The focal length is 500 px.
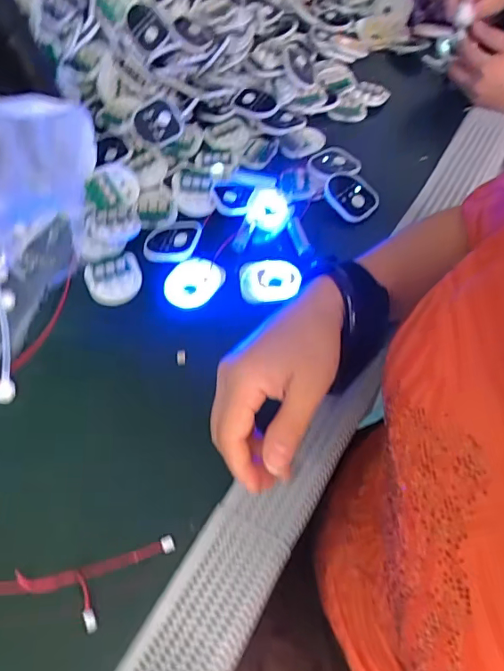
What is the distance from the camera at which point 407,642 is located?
24.5 centimetres

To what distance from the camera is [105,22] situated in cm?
58.3

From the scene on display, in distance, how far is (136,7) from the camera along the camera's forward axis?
1.915 ft

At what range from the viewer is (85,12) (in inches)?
22.52

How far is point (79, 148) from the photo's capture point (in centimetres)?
50.7

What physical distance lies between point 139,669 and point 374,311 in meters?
0.27

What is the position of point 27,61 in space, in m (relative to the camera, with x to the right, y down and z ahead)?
(-0.246, -0.300, 0.542)

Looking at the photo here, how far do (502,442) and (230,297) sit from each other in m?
0.28

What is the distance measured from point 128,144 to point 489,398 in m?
0.49

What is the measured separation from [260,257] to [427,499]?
30.0 cm

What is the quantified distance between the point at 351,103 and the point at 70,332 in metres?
0.48

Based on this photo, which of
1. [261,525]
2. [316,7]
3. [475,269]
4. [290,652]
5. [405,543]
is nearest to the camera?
[405,543]

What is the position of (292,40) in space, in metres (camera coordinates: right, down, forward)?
(0.058, -0.421, 0.707)

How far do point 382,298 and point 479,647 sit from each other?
21.3 cm

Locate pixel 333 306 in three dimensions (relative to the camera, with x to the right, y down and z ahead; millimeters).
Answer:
(55, -20, 336)

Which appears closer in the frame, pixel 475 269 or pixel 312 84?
pixel 475 269

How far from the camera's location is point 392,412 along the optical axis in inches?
12.17

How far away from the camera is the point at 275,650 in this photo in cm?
42.5

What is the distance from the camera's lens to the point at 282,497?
351 mm

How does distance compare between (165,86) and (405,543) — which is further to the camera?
(165,86)

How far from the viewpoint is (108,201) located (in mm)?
518

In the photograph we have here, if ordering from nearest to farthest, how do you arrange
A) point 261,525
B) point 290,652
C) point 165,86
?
1. point 261,525
2. point 290,652
3. point 165,86
